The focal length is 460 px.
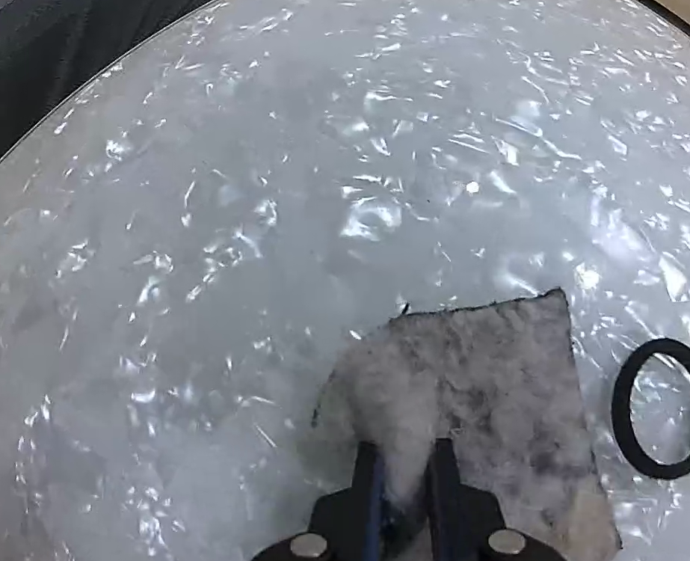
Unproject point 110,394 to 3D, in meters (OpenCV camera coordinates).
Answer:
(-0.076, 0.034, 0.129)

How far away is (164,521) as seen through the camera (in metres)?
0.113

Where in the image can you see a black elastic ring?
(664,402)

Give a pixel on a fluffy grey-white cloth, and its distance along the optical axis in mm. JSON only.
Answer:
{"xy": [475, 396], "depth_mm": 100}

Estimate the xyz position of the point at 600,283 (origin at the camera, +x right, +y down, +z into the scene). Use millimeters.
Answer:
(85, -1, 137)

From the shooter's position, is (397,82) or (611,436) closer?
(611,436)

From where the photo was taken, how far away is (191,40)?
203 millimetres

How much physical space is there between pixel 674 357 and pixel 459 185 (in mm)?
96

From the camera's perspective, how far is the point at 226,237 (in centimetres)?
15.0

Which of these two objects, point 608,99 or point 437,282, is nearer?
point 437,282

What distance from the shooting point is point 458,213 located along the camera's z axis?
0.150 m

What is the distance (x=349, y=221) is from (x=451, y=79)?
0.085 meters

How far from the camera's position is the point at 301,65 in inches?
7.36

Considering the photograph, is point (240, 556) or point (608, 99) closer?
point (240, 556)

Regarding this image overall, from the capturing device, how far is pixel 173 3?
0.405 meters

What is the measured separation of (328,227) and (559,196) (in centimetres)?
8.4

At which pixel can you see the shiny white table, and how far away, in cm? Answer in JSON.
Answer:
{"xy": [250, 202], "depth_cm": 15.6}

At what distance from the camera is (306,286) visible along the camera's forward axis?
0.463 ft

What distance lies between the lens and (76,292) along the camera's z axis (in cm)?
14.6

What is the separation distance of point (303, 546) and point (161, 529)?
0.066 m
